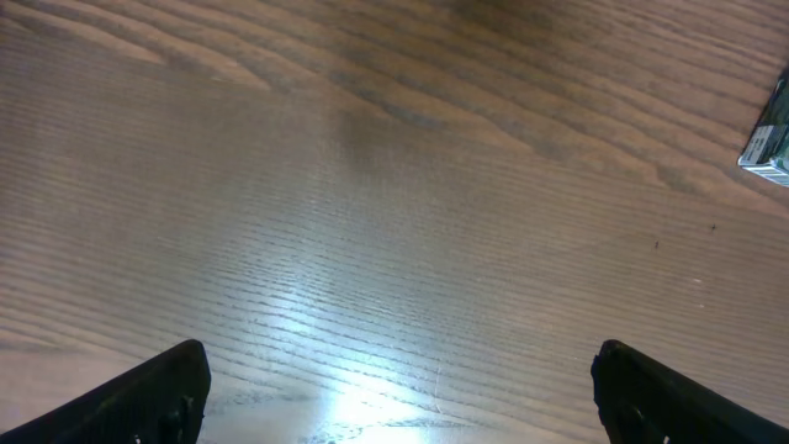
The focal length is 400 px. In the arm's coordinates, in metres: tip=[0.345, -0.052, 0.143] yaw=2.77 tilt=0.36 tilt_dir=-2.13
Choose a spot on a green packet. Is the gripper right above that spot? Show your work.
Green packet: at (766, 153)
Going straight down, the gripper lands at: (378, 251)
Gap right in the picture ≈ 0.232 m
Gap up in the picture ≈ 0.063 m
Picture right, in the arm's axes = (cos(yaw), sin(yaw)) = (cos(2.77), sin(2.77)) = (-0.932, 0.363)
Picture up, in the arm's axes = (-sin(yaw), cos(yaw)) = (-0.363, -0.932)
Move = gap right * picture right + gap up * picture up = 0.232 * (-0.932, 0.363) + 0.063 * (-0.363, -0.932) = (-0.239, 0.025) m
Goal = tip + move = (0.345, -0.052) + (-0.239, 0.025) = (0.106, -0.027) m
Distance to move = sqrt((-0.239)^2 + 0.025^2) = 0.240 m
Lined up (within 0.02 m)? 0.240 >= 0.02, so no
